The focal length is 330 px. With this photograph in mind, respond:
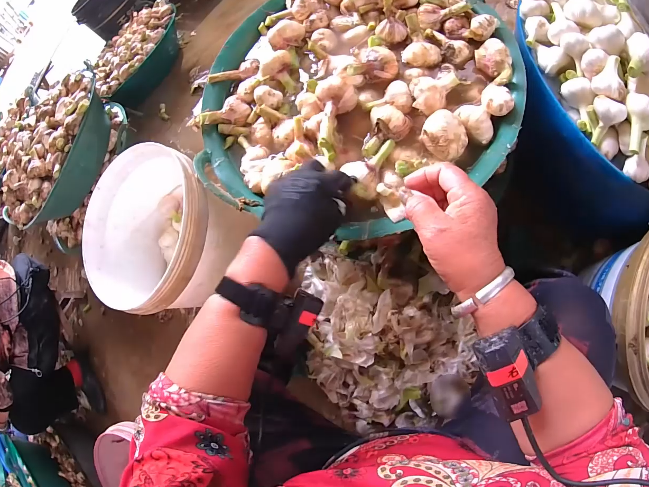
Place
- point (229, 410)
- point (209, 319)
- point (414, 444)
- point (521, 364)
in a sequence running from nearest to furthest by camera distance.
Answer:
point (521, 364) < point (229, 410) < point (209, 319) < point (414, 444)

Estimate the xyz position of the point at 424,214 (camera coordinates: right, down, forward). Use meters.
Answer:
(0.077, -0.022, 0.243)

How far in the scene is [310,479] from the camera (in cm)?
21.9

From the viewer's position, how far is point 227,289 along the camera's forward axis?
0.962ft

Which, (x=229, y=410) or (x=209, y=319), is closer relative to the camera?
(x=229, y=410)

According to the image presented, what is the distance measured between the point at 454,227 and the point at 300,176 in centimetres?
16.6

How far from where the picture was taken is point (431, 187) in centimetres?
27.1

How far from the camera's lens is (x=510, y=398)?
174 millimetres

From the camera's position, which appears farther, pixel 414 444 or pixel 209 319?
pixel 414 444

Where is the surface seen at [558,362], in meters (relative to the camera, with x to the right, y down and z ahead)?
(0.178, 0.096, 0.191)

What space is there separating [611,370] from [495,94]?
1.215 feet

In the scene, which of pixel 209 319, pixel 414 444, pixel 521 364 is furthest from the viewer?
pixel 414 444

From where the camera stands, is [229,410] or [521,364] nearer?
[521,364]

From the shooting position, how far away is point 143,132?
3.501 ft

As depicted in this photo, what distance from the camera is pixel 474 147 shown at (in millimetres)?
388

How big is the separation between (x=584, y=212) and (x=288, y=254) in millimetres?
587

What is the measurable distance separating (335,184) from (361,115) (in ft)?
0.558

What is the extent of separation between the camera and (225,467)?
195mm

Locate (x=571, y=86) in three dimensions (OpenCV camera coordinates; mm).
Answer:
(369, -236, 341)

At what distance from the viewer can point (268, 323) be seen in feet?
0.985

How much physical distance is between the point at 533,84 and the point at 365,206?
0.349 metres

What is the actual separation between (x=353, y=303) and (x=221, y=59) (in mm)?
541

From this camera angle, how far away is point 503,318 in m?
0.209
